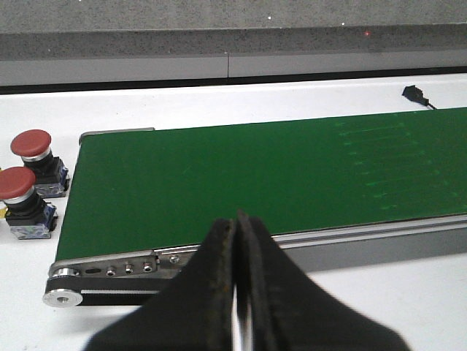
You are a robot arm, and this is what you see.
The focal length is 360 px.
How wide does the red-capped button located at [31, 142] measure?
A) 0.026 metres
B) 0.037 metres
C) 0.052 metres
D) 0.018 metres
B
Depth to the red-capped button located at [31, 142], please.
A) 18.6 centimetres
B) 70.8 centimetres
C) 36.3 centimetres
C
